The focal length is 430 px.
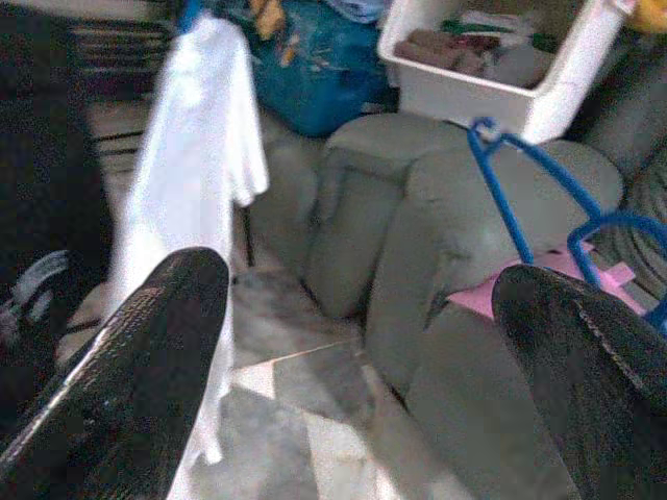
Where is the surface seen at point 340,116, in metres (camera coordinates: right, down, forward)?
(0.008, -0.298, 0.950)

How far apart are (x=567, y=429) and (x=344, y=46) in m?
0.91

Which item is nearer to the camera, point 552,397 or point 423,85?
point 552,397

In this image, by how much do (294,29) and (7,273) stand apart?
0.74m

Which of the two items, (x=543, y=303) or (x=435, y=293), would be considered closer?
(x=543, y=303)

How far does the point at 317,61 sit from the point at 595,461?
91.1cm

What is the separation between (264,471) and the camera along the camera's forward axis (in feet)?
2.72

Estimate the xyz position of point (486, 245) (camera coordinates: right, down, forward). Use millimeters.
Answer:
(236, -6, 670)

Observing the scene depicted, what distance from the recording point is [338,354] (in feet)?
3.49

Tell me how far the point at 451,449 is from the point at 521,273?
0.87 m

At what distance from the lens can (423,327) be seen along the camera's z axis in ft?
2.68

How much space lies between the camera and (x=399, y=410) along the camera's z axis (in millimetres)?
976

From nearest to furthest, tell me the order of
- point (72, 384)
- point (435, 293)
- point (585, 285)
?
point (72, 384) → point (585, 285) → point (435, 293)

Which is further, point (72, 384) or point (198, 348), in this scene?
point (198, 348)

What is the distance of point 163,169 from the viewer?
389mm

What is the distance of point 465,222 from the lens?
0.68 metres

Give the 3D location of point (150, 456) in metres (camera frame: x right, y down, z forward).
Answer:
(-0.029, 0.032, 0.065)

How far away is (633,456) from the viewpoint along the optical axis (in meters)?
0.06

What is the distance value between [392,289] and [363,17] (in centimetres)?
57.8

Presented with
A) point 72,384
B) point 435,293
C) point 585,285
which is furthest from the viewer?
point 435,293

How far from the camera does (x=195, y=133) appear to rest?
45.7 cm

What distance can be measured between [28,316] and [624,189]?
3.956ft

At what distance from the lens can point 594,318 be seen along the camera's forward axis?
68 mm
